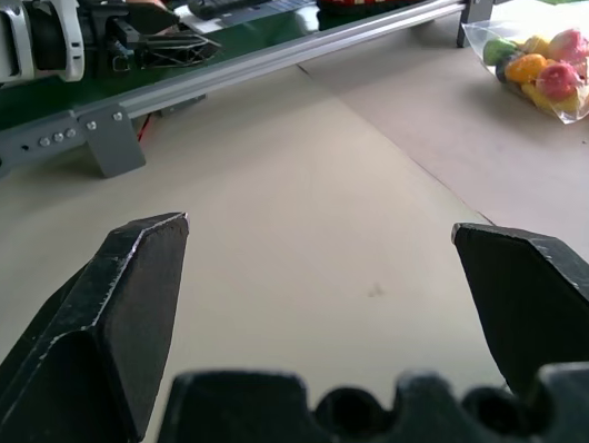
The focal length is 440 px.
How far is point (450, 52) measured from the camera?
22.37 inches

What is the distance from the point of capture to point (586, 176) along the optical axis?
365 mm

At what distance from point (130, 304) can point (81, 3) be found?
0.325m

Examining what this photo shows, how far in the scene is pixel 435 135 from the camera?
0.435 metres

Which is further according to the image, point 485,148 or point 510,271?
point 485,148

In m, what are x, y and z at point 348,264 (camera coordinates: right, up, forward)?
(0.039, -0.031, 0.321)

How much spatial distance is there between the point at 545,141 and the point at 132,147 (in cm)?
38.9

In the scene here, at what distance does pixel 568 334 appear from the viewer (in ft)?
0.217

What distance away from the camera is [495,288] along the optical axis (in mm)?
86

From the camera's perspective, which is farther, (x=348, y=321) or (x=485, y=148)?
(x=485, y=148)

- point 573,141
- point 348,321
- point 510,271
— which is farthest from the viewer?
point 573,141

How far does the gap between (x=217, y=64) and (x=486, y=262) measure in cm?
38.0

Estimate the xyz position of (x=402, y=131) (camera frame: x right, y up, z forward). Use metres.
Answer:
(0.110, 0.091, 0.444)

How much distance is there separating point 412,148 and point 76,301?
395mm

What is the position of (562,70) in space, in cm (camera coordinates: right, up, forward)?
(24.0, 13.5, 38.5)

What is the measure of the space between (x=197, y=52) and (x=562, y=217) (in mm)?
330

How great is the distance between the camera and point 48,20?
29.7cm

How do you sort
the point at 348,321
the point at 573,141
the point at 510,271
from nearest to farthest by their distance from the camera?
the point at 510,271, the point at 348,321, the point at 573,141

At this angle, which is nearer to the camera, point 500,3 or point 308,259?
point 308,259

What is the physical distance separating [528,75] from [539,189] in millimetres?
123

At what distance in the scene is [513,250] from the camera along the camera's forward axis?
0.079 meters

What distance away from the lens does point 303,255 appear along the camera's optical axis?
1.084 ft

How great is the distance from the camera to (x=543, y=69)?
396 mm
